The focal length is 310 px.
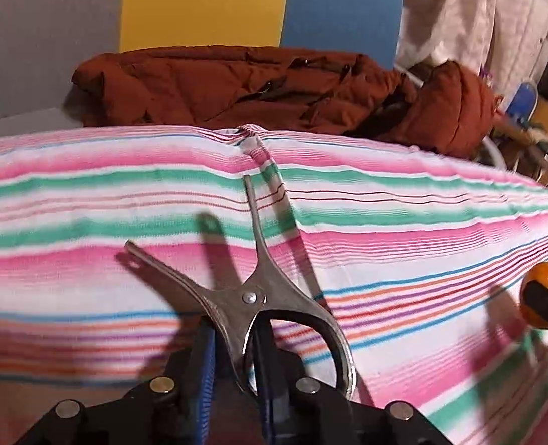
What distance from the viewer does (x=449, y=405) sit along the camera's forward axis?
0.12 m

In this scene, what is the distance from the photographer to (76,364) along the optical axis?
9.1 cm

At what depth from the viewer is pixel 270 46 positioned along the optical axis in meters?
0.66

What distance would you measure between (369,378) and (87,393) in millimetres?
117

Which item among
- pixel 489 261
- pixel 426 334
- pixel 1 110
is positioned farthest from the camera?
pixel 1 110

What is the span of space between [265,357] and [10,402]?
0.10m

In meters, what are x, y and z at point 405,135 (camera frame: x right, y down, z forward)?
(0.181, -0.120, 0.382)

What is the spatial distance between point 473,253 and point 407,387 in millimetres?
152

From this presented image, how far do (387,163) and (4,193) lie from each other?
30.6 cm

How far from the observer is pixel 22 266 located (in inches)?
4.35

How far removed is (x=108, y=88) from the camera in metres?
0.43

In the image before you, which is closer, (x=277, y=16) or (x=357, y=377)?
(x=357, y=377)

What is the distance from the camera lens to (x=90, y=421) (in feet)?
0.18

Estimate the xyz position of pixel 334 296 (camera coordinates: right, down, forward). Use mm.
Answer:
(30, 36, 148)

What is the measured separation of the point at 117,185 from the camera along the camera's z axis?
16.5 centimetres

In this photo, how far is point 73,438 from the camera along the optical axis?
4.5 cm

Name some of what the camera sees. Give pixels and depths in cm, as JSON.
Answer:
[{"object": "striped tablecloth", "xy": [15, 255], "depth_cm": 11.3}, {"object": "rust-brown jacket", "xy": [266, 89], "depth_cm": 61.0}, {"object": "metal spring clamp", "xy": [256, 300], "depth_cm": 11.8}]

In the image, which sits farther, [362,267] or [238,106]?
[238,106]
